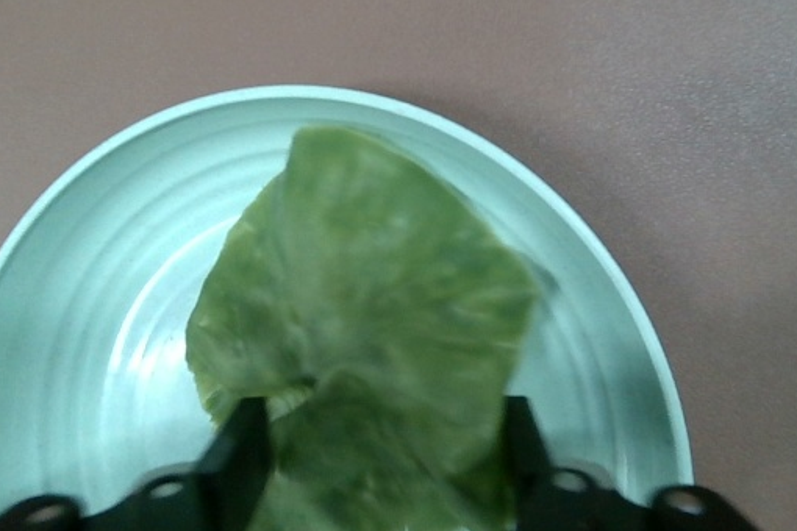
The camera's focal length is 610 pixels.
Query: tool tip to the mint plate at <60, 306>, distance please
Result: 10.0 centimeters.
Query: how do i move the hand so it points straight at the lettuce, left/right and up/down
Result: Left 0.4 centimeters; up 2.7 centimeters.
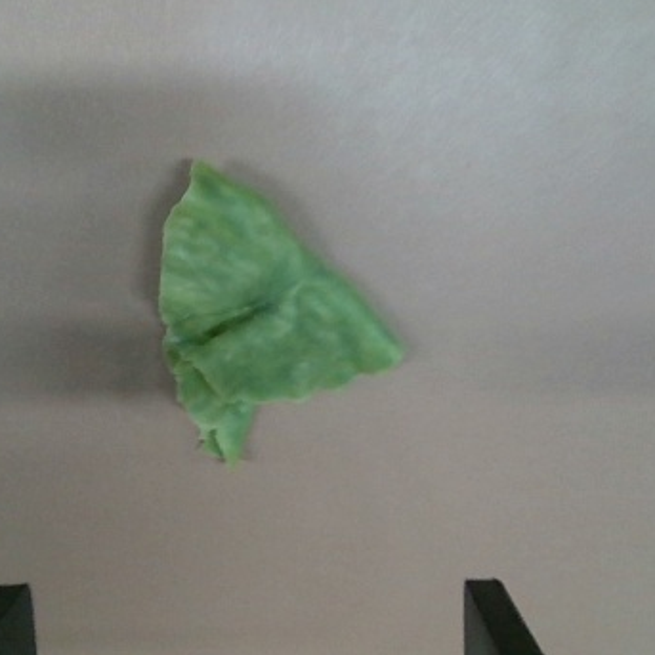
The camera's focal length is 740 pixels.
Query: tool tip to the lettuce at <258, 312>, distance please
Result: 15.0 centimeters.
